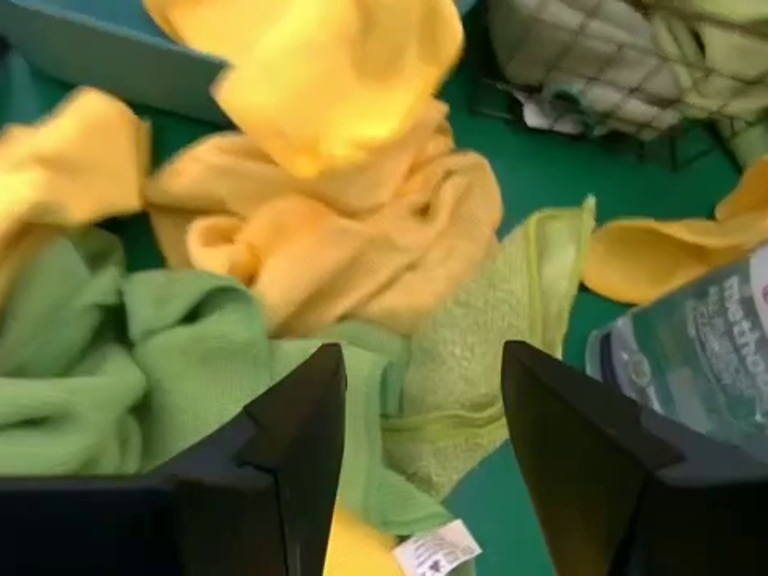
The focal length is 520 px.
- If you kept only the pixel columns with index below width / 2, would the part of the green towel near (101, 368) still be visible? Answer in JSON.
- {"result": "yes"}
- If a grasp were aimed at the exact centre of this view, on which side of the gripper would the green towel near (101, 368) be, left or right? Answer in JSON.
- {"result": "left"}
